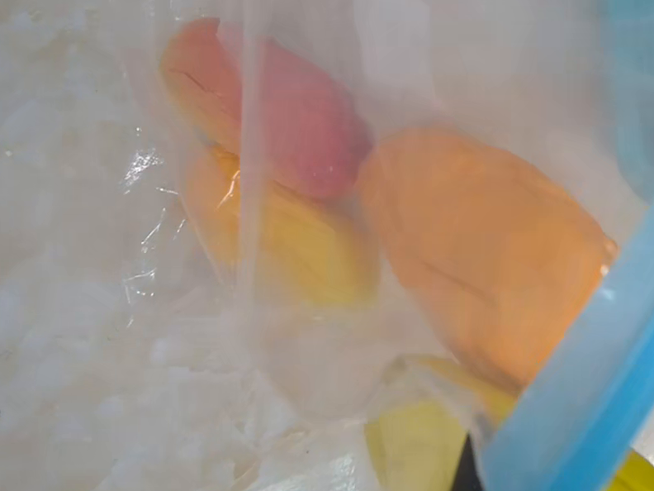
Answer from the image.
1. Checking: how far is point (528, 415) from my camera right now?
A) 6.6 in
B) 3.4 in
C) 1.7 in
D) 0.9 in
B
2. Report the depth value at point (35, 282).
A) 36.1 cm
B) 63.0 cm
A
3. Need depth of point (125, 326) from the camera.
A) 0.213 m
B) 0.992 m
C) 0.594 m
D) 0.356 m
D
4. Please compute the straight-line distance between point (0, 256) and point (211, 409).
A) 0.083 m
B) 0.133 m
B
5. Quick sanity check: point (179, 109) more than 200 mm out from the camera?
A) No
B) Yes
B
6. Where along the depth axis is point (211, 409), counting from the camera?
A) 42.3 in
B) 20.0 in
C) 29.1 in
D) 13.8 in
D
